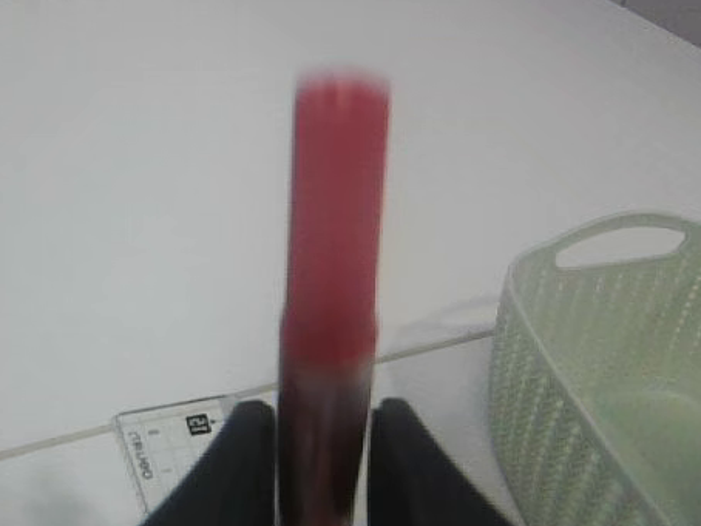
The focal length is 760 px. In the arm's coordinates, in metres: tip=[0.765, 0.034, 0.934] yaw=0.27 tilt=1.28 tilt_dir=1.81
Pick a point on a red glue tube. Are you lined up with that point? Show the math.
Red glue tube: at (332, 293)
Where the gripper would land if lowered straight down: (323, 451)
Error right in the picture ~ -0.003 m
Error up in the picture ~ 0.000 m
Picture right, in the arm's axes = (cos(yaw), sin(yaw)) = (cos(0.27), sin(0.27)) = (0.964, 0.267)
Picture up, in the arm's axes = (-sin(yaw), cos(yaw)) = (-0.267, 0.964)
Move = error right * picture right + error up * picture up = -0.003 * (0.964, 0.267) + 0.000 * (-0.267, 0.964) = (-0.003, -0.001) m
Goal = tip + move = (0.765, 0.034) + (-0.003, -0.001) = (0.762, 0.033) m
Distance to move = sqrt((-0.003)**2 + (-0.001)**2) = 0.003 m
Lined up (within 0.02 m)? 0.003 < 0.02, so yes
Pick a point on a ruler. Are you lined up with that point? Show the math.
Ruler: at (176, 440)
Where the gripper would land if lowered straight down: (323, 451)
Error right in the picture ~ -0.043 m
Error up in the picture ~ 0.144 m
Picture right, in the arm's axes = (cos(yaw), sin(yaw)) = (cos(0.27), sin(0.27)) = (0.964, 0.267)
Picture up, in the arm's axes = (-sin(yaw), cos(yaw)) = (-0.267, 0.964)
Move = error right * picture right + error up * picture up = -0.043 * (0.964, 0.267) + 0.144 * (-0.267, 0.964) = (-0.080, 0.127) m
Goal = tip + move = (0.765, 0.034) + (-0.080, 0.127) = (0.685, 0.161) m
Distance to move = sqrt((-0.080)**2 + 0.127**2) = 0.150 m
Lined up (within 0.02 m)? 0.150 >= 0.02, so no
